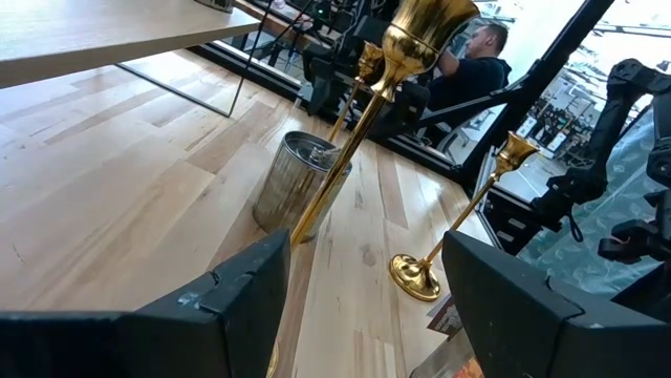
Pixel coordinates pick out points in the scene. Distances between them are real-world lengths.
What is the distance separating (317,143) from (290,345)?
198mm

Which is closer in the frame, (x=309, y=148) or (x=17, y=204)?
(x=17, y=204)

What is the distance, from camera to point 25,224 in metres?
0.241

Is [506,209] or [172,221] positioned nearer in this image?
[172,221]

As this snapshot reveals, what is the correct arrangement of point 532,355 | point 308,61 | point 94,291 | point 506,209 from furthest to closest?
point 506,209 > point 308,61 > point 94,291 > point 532,355

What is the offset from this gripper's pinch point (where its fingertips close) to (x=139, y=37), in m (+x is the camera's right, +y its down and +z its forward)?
(-0.137, -0.118, 0.106)

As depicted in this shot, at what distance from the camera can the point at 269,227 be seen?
13.97 inches

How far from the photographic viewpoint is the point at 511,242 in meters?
0.857

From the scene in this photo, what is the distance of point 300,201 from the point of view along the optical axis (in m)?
0.334

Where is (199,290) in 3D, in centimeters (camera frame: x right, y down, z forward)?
(-2.7, 1.9, 6.7)

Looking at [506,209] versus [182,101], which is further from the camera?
[506,209]

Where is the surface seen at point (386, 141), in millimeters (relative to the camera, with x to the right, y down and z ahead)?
(110, -114, 774)

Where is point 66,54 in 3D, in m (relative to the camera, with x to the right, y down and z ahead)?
(-0.127, -0.064, 0.157)

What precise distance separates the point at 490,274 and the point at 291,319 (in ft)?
0.757

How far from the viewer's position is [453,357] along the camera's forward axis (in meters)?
0.241

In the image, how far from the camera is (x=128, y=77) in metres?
0.487

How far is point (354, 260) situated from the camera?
0.384m

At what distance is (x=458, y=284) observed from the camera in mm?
95

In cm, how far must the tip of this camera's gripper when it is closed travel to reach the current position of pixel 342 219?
33.1

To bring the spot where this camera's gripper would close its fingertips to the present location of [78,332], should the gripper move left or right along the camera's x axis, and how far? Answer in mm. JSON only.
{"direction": "left", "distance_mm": 37}

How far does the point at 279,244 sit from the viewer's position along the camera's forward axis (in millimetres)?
92

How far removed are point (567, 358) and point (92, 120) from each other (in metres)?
0.453

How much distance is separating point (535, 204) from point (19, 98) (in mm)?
991

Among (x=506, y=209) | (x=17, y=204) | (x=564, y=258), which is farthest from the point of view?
(x=564, y=258)

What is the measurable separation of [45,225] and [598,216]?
8.856 feet

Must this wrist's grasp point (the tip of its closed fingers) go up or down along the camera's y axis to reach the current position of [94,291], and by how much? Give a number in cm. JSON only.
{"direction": "down", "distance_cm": 4.8}

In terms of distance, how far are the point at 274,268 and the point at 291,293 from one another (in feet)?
0.757
